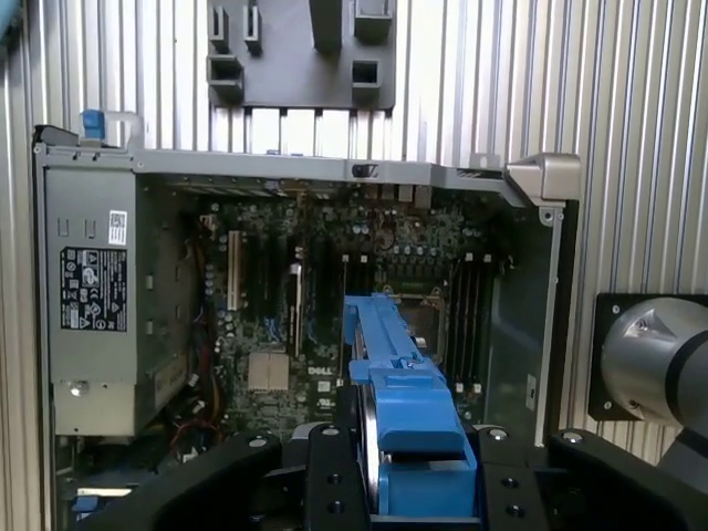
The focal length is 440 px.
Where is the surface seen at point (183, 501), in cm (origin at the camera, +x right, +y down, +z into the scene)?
(-3.5, 4.7, 8.8)

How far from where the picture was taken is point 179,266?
1.398 ft

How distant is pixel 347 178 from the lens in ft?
1.08

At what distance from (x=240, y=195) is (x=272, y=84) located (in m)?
0.13

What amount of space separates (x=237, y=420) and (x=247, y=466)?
0.43 m

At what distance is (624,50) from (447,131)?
226 millimetres

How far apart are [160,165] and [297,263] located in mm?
151

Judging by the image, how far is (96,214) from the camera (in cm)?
32.9

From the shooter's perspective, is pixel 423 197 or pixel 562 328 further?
pixel 423 197

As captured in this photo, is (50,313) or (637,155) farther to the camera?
(637,155)

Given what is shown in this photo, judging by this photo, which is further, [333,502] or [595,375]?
[595,375]

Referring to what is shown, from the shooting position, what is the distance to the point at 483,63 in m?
0.49

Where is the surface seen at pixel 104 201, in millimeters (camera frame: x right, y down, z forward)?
(-188, -53, 328)

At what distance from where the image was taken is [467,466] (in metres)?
0.10

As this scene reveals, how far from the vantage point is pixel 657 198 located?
1.690 ft

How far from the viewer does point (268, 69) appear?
47.9 cm

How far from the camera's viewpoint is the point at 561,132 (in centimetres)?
50.0

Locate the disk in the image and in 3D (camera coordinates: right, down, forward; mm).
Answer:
(410, 415), at (14, 35, 108)
